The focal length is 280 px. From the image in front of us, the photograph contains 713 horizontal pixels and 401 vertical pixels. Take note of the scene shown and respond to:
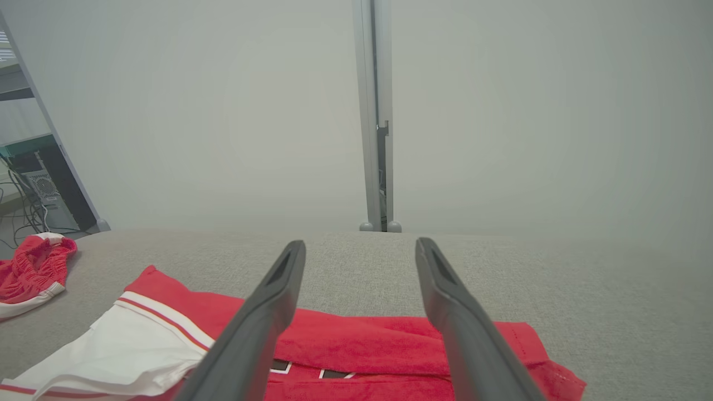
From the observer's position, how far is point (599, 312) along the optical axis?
259 mm

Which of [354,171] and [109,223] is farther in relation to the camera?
[109,223]

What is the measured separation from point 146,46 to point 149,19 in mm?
60

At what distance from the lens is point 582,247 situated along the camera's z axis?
14.80 inches

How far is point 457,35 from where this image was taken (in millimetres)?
523

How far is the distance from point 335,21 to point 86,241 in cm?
64.0

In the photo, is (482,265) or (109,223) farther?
(109,223)

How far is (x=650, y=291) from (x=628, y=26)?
0.490m

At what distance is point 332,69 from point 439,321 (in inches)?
24.91

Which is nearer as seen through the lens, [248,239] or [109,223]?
[248,239]

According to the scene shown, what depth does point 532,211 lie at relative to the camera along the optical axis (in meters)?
0.648

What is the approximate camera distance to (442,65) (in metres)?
0.551

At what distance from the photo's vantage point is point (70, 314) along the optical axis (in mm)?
301

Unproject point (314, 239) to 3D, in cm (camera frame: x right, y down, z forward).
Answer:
(-6.6, 2.5, 43.2)

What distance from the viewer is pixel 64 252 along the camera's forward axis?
419mm

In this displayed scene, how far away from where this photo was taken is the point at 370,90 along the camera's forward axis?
602mm

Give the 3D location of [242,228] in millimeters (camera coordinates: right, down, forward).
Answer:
(-347, 15, 836)

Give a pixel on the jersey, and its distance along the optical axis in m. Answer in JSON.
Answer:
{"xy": [362, 345], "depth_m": 0.217}
